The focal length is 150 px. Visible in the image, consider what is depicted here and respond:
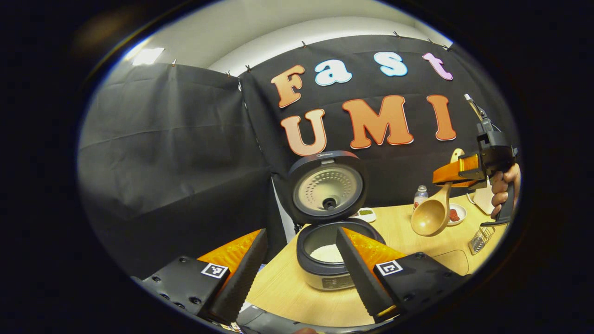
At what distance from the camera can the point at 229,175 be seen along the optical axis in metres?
0.806

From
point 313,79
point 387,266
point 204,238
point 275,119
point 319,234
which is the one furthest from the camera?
point 275,119

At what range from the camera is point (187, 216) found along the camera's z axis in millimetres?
510

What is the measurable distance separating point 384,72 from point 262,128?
950 millimetres

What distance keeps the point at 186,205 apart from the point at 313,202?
0.567 m

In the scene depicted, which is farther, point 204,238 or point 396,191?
point 396,191

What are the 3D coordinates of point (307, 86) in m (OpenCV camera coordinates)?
(0.064, -0.599, 0.824)

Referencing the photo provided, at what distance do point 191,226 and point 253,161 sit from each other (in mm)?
648

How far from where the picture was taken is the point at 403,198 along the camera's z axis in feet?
2.126

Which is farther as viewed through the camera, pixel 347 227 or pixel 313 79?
pixel 313 79

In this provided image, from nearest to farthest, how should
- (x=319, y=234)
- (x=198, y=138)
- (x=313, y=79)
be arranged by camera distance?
(x=319, y=234), (x=198, y=138), (x=313, y=79)

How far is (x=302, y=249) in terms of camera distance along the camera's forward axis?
31.7 centimetres

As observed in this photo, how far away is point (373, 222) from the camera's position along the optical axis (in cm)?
58.4

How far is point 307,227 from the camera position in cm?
42.9

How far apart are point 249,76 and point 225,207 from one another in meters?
1.240

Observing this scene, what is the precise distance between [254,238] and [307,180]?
0.262 metres

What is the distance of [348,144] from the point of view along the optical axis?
2.547ft

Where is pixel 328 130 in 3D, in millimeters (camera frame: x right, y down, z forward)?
(178, -251, 821)

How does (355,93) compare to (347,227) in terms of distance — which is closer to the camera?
(347,227)

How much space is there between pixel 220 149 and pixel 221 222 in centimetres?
47.6

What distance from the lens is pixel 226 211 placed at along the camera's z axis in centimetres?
72.5

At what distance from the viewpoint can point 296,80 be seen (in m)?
0.851

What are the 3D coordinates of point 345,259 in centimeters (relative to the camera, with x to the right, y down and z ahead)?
(4.2, 9.0, 10.2)
